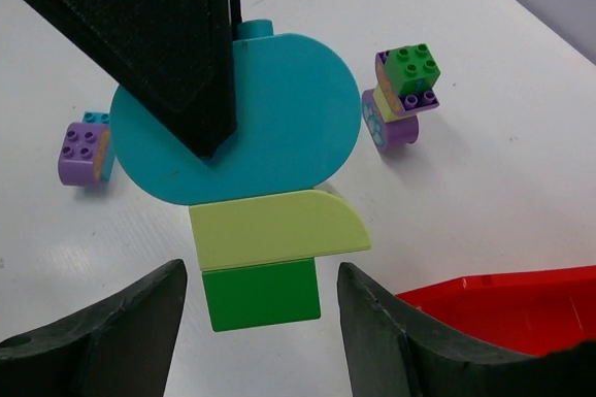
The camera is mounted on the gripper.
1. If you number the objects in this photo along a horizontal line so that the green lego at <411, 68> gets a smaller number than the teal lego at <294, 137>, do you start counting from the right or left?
Right.
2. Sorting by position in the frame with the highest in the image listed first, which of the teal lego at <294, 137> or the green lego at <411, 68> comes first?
The green lego.
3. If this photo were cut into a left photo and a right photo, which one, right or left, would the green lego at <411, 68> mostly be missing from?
Left.
